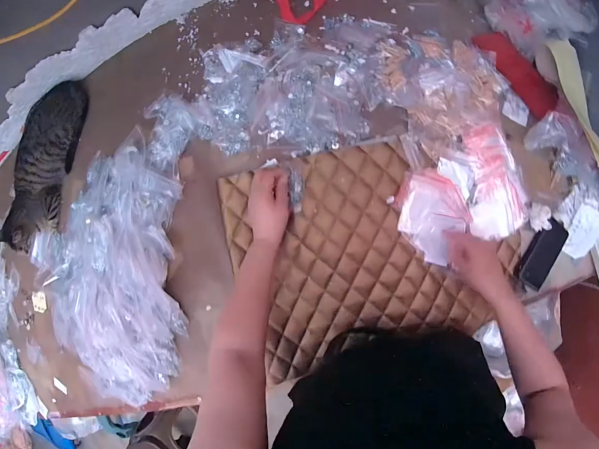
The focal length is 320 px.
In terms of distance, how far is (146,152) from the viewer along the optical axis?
59.2 cm

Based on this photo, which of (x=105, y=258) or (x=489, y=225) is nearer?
(x=489, y=225)

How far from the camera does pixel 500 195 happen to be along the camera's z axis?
1.695 ft

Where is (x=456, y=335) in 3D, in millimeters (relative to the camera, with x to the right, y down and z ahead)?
(299, 213, 531)

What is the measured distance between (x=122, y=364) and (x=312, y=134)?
62.8cm

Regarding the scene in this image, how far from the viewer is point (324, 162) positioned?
0.570 metres

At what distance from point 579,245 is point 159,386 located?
3.421 ft

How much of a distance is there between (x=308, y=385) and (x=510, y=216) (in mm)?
527

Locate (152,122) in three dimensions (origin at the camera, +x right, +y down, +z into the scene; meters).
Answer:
(-0.318, -0.220, 0.601)

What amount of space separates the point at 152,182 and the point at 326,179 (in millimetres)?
354

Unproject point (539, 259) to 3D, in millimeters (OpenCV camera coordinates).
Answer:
(491, 61, 517)

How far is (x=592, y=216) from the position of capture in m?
0.478

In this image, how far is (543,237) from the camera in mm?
509

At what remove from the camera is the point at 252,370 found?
37.9 centimetres

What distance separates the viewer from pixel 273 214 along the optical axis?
20.78 inches

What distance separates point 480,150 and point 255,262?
0.450m

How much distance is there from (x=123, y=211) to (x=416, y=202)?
0.581 metres

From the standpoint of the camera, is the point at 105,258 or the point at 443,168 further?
the point at 105,258

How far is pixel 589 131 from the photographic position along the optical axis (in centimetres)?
38.4

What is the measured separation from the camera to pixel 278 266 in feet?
1.979

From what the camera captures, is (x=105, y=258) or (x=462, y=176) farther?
(x=105, y=258)
